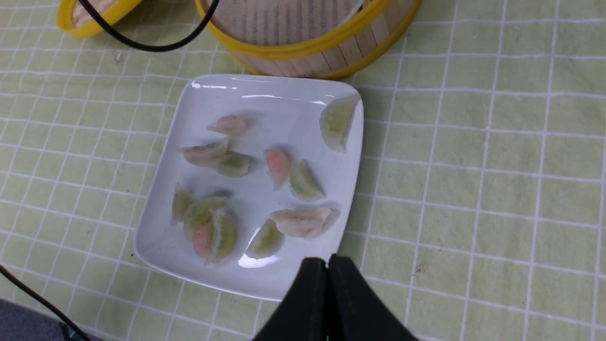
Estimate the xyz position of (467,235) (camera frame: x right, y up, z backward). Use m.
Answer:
(0.139, -0.051, -0.387)

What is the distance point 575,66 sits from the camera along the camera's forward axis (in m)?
0.399

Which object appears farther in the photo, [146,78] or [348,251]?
[146,78]

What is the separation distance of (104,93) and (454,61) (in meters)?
0.460

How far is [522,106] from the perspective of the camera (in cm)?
40.4

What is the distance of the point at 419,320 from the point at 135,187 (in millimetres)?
364

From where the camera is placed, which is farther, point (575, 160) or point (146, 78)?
point (146, 78)

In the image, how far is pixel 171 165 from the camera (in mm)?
508

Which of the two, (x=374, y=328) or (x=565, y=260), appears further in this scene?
(x=565, y=260)

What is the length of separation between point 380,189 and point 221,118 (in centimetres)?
20.5

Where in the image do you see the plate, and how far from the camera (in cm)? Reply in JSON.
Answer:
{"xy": [289, 118], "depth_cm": 47.5}

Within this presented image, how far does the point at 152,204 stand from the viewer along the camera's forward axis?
49.3 cm

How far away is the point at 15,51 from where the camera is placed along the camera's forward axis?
696 millimetres

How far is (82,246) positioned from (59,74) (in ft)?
0.915

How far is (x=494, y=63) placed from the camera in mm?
426

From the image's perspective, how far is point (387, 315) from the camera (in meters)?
0.085

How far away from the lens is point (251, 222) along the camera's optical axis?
0.455 meters

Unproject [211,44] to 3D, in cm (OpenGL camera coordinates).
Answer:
(-12.9, 17.3, -55.6)
